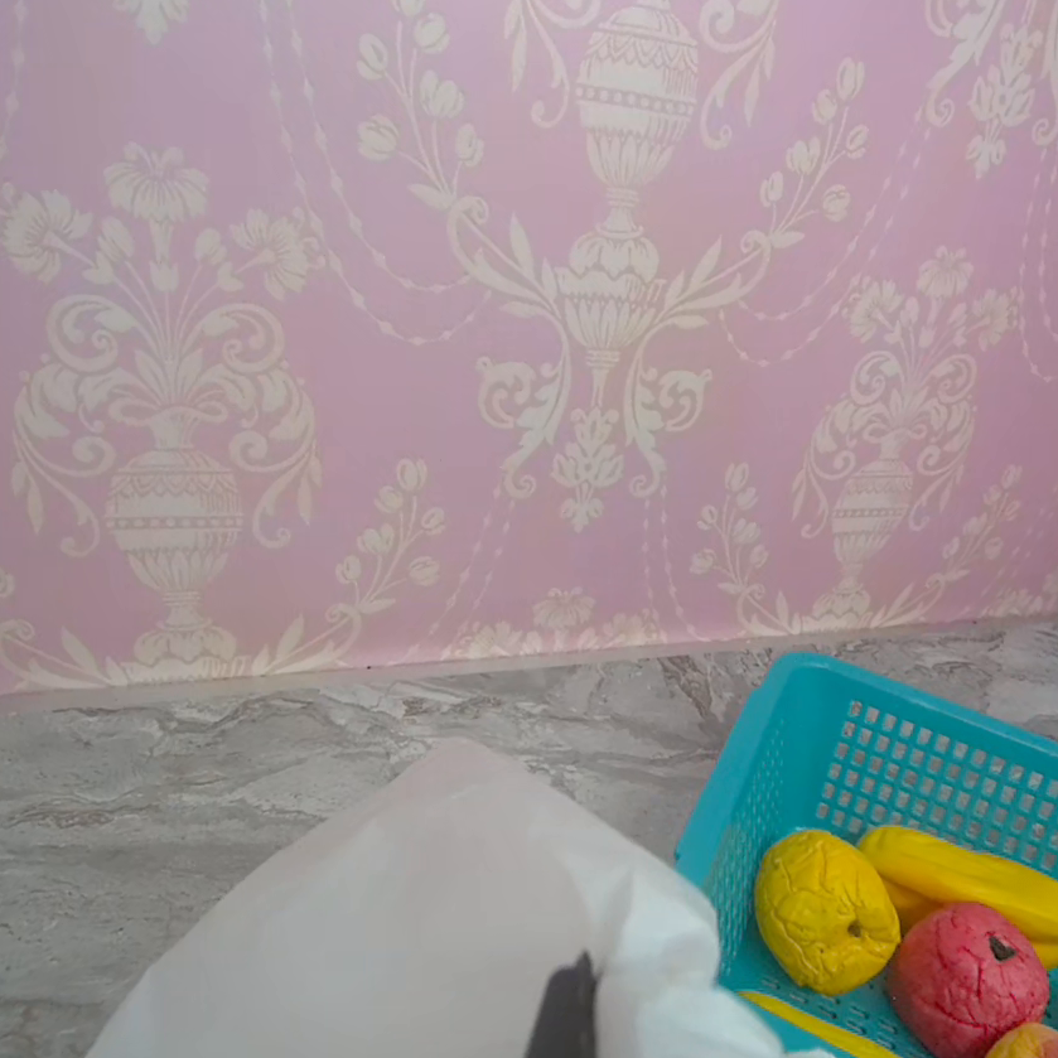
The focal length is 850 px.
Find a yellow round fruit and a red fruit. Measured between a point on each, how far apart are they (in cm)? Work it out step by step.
Yellow round fruit: at (830, 928), depth ≈ 44.9 cm
Red fruit: at (965, 981), depth ≈ 43.1 cm
Difference across the image ≈ 6.6 cm
Depth difference = 44.9 − 43.1 = 1.8 cm
Straight-line distance = √(difference across the image² + depth difference²) = √(6.6² + 1.8²) = 6.8 cm
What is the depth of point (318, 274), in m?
0.536
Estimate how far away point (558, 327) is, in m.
0.603
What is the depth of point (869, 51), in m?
0.589
